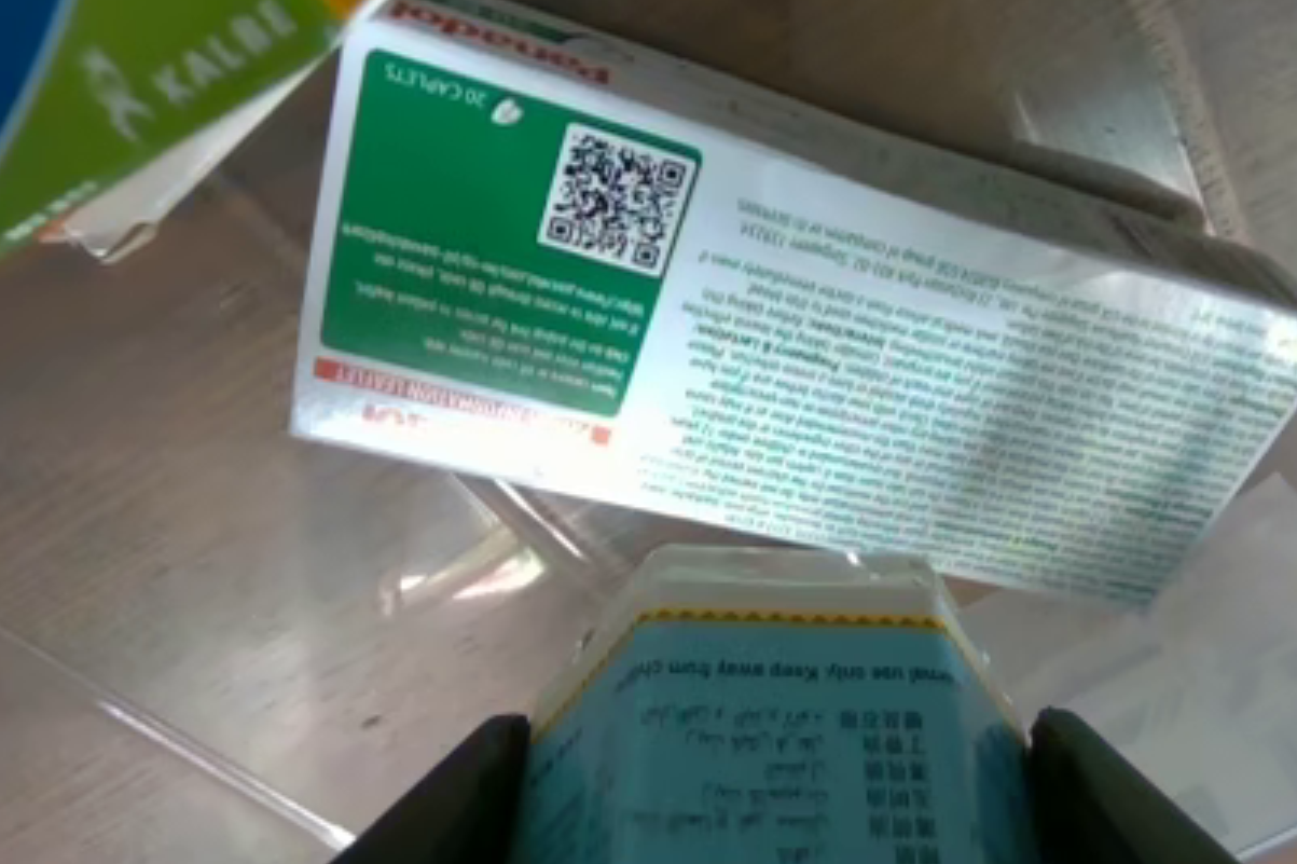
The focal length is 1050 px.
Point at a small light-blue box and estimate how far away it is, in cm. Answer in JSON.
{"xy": [764, 765], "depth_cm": 7.0}
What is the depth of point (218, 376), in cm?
15.3
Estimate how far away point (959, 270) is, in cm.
11.7
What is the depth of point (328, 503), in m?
0.166
